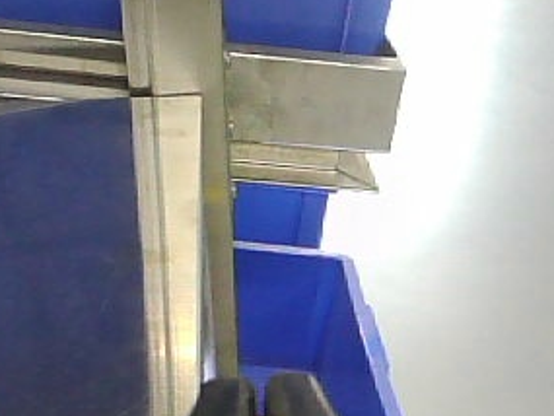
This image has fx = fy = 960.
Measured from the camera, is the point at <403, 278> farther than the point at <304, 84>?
yes

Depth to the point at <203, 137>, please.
0.625 m

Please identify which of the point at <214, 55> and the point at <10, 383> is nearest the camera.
the point at <10, 383>

